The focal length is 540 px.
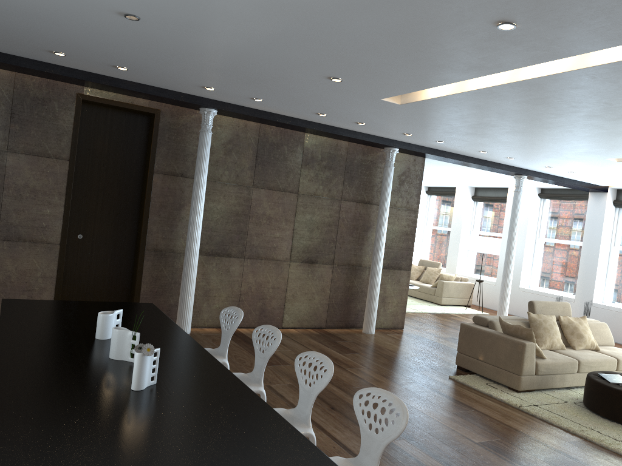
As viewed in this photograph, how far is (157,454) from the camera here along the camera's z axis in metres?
2.01

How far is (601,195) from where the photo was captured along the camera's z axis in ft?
35.6

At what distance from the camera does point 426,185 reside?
1557 centimetres

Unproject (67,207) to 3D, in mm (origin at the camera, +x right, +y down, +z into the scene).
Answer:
(-2901, -300, 6407)

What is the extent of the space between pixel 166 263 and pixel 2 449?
5.21 meters

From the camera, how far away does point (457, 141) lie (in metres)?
7.62

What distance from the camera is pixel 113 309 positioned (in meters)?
4.45

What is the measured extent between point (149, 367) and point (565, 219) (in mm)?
11282

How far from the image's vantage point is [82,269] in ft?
22.2

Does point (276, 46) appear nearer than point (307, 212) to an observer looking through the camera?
Yes

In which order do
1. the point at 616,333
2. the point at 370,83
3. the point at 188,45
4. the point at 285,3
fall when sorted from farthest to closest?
the point at 616,333, the point at 370,83, the point at 188,45, the point at 285,3

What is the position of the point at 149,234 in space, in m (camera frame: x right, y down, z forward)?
(-2.07, 0.02, 6.90)

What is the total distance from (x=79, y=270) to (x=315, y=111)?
3.56 metres

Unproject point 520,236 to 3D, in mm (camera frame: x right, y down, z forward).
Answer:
(4846, 91, 12474)

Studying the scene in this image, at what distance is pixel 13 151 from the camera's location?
6.10 metres

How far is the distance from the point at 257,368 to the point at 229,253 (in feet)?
11.8

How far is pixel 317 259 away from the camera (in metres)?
8.14

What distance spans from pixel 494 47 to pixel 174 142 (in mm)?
4441

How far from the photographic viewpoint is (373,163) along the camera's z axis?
8.48m

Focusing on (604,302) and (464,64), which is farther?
(604,302)

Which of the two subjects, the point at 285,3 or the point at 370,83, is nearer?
the point at 285,3

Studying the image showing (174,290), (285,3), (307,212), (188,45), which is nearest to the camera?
(285,3)

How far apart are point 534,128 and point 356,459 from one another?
4.70 meters
